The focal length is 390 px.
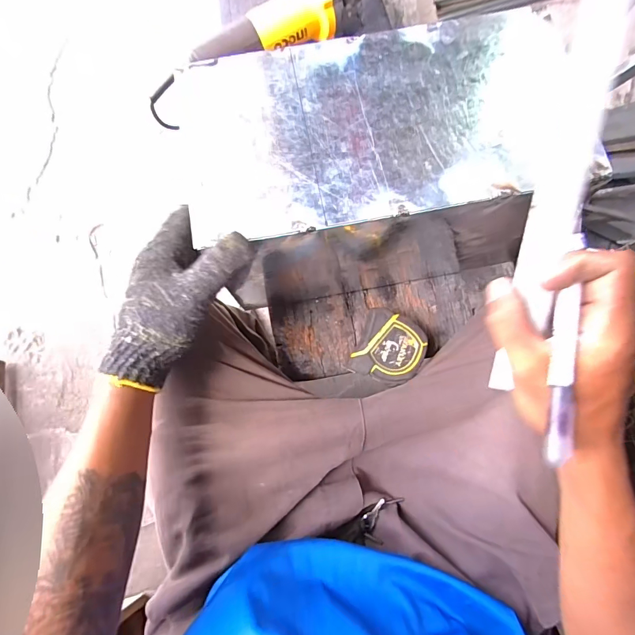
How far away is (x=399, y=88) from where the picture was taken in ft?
1.124

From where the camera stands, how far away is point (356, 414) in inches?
15.28

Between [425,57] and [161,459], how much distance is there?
443 mm

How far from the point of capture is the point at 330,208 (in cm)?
31.4

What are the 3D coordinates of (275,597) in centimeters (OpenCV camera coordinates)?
(-3.3, 22.3, 30.7)

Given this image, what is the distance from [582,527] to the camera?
0.254 meters

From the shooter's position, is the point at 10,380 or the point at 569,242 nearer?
the point at 569,242

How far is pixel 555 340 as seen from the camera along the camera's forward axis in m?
0.236

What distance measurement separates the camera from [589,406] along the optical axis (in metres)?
0.233

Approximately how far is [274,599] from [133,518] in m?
0.127

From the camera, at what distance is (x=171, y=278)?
0.310 m

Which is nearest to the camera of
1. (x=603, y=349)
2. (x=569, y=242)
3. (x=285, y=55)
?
(x=603, y=349)

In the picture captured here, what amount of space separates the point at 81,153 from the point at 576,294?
1158 millimetres

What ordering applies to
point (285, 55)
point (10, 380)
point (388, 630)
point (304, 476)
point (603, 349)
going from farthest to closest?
point (10, 380), point (304, 476), point (285, 55), point (388, 630), point (603, 349)

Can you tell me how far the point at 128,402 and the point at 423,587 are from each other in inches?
12.04

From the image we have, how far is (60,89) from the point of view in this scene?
3.625 feet

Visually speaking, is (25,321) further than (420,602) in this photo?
Yes

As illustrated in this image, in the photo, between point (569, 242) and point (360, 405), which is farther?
point (360, 405)

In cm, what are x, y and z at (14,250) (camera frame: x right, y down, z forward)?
(-75.5, -16.5, 99.8)

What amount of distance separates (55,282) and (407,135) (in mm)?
958

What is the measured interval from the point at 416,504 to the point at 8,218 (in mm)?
1170

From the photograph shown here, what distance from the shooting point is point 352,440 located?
393 millimetres

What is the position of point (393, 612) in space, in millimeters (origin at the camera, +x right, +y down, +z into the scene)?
(66, 253, 327)
